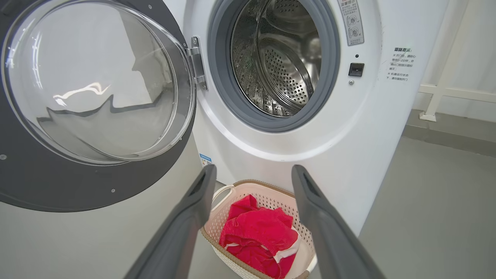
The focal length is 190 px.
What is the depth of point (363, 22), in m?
0.288
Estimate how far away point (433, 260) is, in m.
0.490
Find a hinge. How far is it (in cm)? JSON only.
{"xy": [198, 62], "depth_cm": 52.2}
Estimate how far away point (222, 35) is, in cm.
47.6
